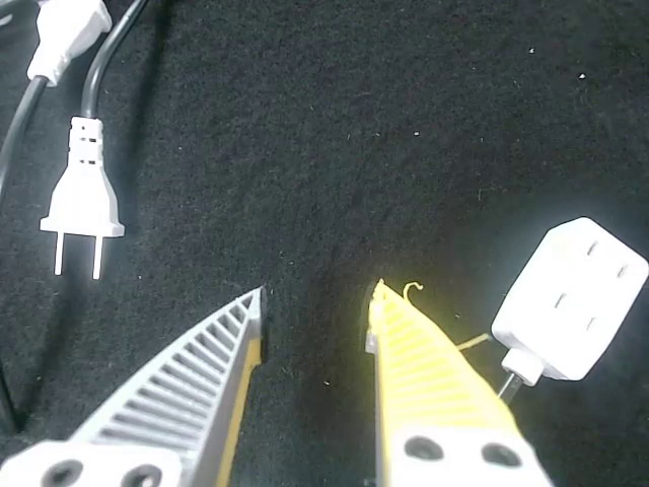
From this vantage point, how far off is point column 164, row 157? 16.9 cm from the camera.
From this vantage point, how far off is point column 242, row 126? 17.4 cm from the camera.
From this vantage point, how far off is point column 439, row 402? 9.0 cm from the camera.
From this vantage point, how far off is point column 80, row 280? 15.7 cm from the camera.
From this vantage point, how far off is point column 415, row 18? 18.9 cm from the camera.
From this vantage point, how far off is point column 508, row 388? 15.5 cm from the camera.
